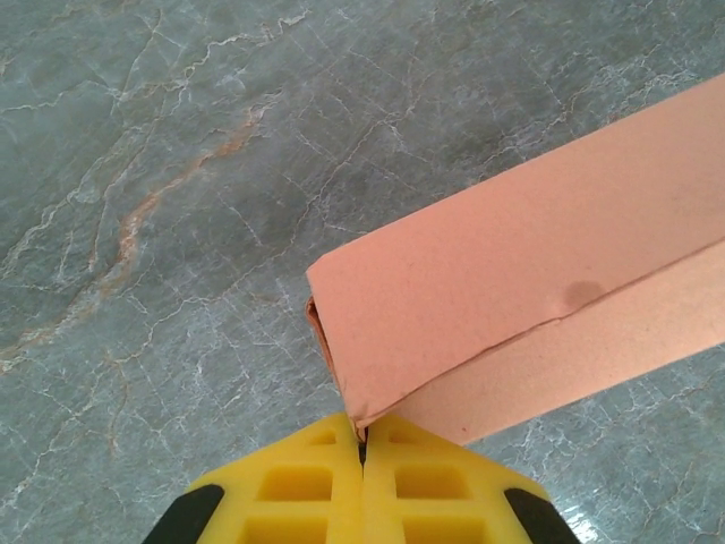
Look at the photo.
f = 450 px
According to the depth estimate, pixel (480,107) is 21.0 centimetres from the camera.
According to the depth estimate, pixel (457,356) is 8.1 centimetres from the camera.
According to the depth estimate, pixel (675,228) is 8.5 centimetres from the camera.
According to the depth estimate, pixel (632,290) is 8.4 centimetres from the camera.
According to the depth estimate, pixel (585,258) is 8.6 centimetres from the camera.
